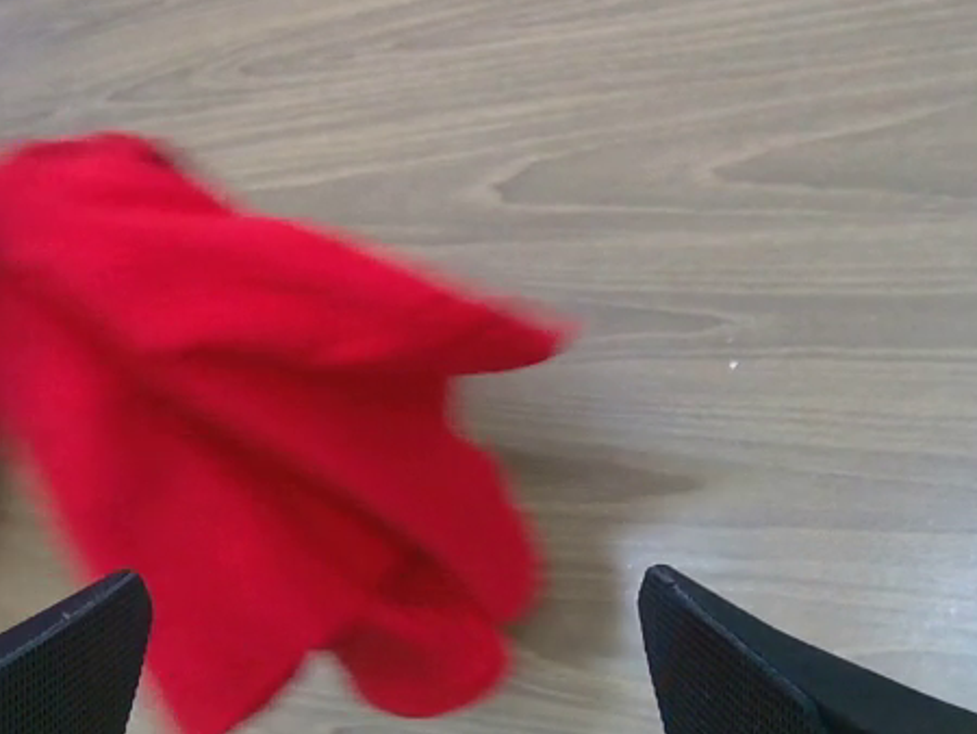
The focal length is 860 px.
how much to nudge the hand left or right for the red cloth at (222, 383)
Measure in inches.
Estimate: 1.8 inches to the left.
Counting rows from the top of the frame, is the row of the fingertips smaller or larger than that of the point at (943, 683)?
The row number is smaller for the fingertips.
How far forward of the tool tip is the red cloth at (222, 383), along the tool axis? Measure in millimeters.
82 millimeters forward.
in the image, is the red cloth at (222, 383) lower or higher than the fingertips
The red cloth at (222, 383) is higher in the image.
